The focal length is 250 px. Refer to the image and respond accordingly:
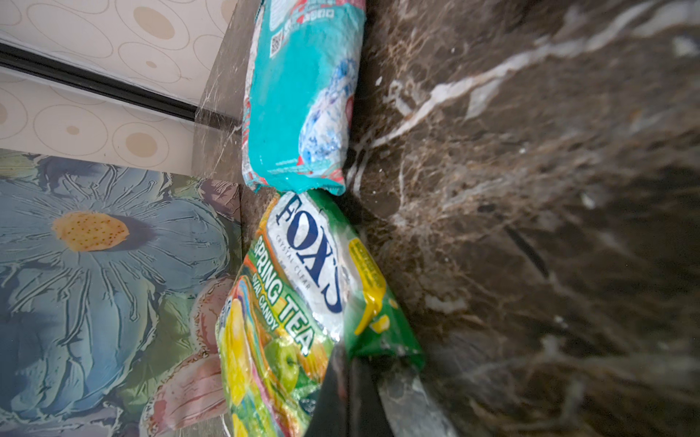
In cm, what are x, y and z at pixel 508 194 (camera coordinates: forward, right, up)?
(7.5, 4.9, 0.6)

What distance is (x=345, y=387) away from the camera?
0.231 ft

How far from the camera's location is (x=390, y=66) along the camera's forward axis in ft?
0.382

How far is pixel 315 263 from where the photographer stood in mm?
109

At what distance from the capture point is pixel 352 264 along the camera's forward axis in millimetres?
99

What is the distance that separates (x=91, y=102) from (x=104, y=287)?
0.629 meters

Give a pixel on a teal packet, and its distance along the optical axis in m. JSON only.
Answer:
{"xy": [303, 106], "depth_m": 0.105}

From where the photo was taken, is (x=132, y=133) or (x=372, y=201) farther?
(x=132, y=133)

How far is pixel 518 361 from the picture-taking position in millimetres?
70

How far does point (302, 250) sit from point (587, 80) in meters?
0.110

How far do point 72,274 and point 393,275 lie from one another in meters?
0.199

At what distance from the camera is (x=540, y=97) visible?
2.79 inches

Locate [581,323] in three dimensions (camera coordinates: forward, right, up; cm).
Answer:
(6.1, 5.8, -2.5)

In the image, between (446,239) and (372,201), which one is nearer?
(446,239)

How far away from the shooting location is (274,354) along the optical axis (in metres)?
0.114

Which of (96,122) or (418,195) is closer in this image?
(418,195)

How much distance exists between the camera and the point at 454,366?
0.083 metres

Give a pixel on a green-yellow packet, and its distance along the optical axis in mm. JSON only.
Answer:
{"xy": [296, 287], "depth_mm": 113}

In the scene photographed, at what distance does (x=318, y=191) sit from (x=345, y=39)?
0.207 ft
